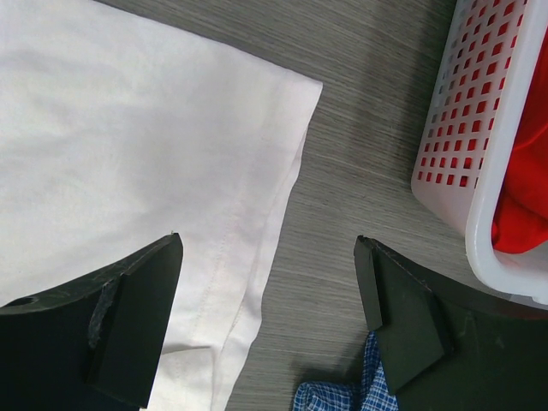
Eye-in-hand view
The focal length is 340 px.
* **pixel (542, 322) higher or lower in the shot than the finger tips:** lower
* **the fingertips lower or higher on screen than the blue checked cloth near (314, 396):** higher
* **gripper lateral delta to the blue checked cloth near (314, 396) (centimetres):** 3.2 right
